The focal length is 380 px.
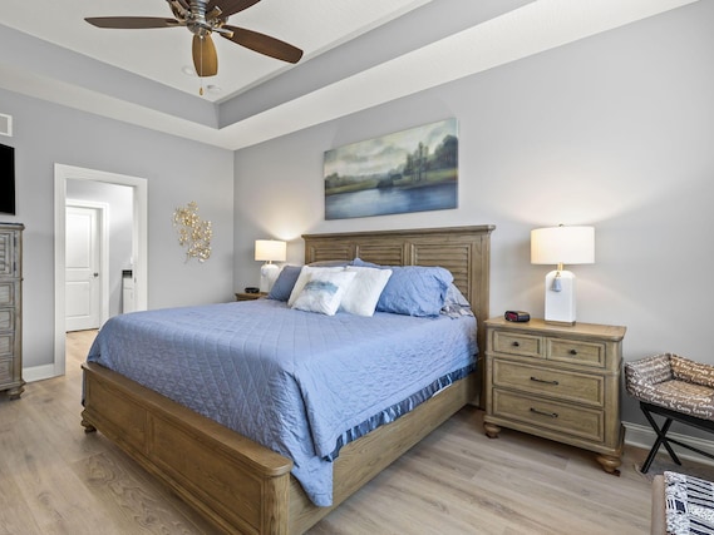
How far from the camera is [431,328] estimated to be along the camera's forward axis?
2.36 m

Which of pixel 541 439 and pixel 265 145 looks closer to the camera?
pixel 541 439

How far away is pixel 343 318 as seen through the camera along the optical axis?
2489 millimetres

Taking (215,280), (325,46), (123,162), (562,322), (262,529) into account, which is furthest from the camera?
(215,280)

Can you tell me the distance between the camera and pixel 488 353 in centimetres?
255

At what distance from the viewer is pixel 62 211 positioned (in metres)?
3.57

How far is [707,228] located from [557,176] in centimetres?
86

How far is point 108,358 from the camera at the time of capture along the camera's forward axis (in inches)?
91.9

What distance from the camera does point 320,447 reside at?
142cm

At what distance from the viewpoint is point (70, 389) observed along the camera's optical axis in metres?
3.23

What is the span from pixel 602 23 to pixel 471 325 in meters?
2.12

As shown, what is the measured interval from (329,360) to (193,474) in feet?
2.61

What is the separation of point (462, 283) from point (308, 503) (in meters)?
2.07

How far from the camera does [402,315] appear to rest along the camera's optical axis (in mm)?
2707

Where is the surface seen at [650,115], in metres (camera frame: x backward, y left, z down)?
(-2.40, -1.79, -0.93)

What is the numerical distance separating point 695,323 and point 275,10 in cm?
340

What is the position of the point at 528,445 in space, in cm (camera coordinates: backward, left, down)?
(-243, -108, 112)

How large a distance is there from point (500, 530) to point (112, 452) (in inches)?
83.6

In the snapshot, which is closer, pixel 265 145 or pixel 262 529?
pixel 262 529

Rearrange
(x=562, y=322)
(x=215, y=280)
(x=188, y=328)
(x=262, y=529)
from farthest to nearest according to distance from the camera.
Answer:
(x=215, y=280)
(x=562, y=322)
(x=188, y=328)
(x=262, y=529)

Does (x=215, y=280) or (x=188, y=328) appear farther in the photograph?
(x=215, y=280)

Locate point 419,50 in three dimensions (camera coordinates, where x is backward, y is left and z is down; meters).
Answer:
(-2.74, -0.44, -1.56)

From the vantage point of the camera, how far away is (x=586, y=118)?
8.56 feet
